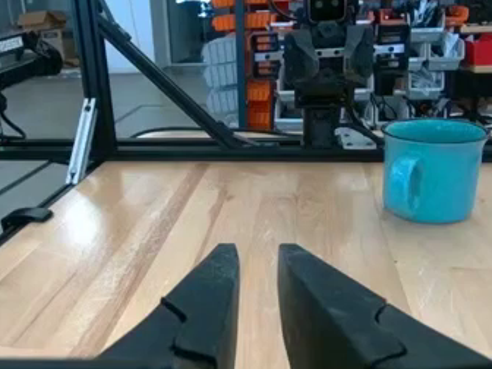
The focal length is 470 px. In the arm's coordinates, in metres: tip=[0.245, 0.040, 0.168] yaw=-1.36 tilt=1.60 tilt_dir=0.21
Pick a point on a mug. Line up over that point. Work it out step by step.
Mug: pixel (438, 169)
Going straight down, the gripper lands: below the picture
Offset right in the picture: about 0.221 m
Offset up in the picture: about 0.368 m
Picture right, in the arm's axes = (cos(yaw), sin(yaw)) = (cos(-1.36), sin(-1.36)) = (0.209, -0.978)
Picture up, in the arm's axes = (-sin(yaw), cos(yaw)) = (0.978, 0.209)
Move = offset right * picture right + offset up * picture up = 0.221 * (0.209, -0.978) + 0.368 * (0.978, 0.209) = (0.406, -0.139) m
New position = tip + move = (0.245, 0.040) + (0.406, -0.139) = (0.651, -0.099) m
Distance to move = sqrt(0.406^2 + (-0.139)^2) = 0.429 m
Lined up before moving (within 0.02 m)? 0.429 >= 0.02, so no
